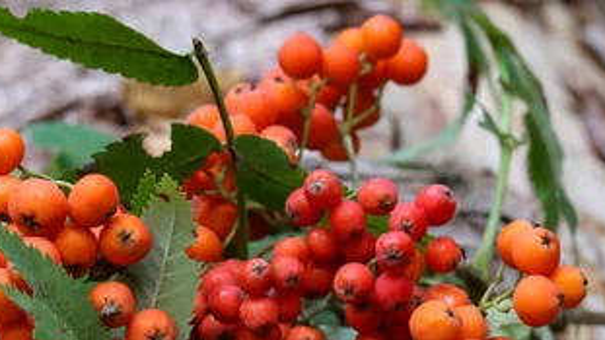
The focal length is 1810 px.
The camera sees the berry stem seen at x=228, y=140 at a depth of 0.38 m.
